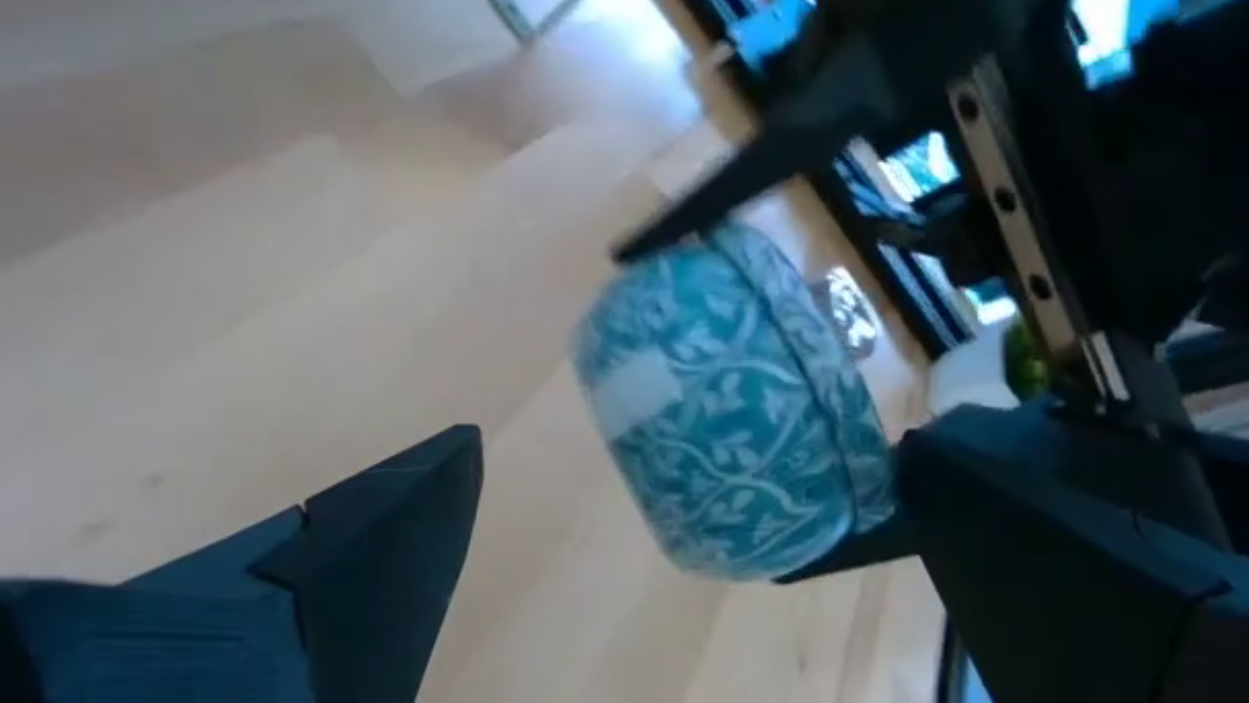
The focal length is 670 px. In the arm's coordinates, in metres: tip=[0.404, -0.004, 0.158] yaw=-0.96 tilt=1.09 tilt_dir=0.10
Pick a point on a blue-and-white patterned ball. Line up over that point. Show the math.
Blue-and-white patterned ball: pixel (728, 393)
Spot straight below the gripper: (688, 455)
Gap right in the image ~ -0.008 m, after correcting for the viewing angle (in raw pixels, the point is right of the landing spot)
Gap up in the image ~ 0.003 m
Image right, in the arm's axes = (cos(yaw), sin(yaw)) = (cos(-0.96), sin(-0.96)) = (0.574, -0.819)
Image up, in the arm's axes = (-sin(yaw), cos(yaw)) = (0.819, 0.574)
Move = gap right * image right + gap up * image up = -0.008 * (0.574, -0.819) + 0.003 * (0.819, 0.574) = (-0.002, 0.008) m
New position = tip + move = (0.404, -0.004) + (-0.002, 0.008) = (0.402, 0.004) m
Distance to move = sqrt((-0.002)**2 + 0.008**2) = 0.008 m
Lined up before moving (within 0.02 m)? 0.008 < 0.02, so yes
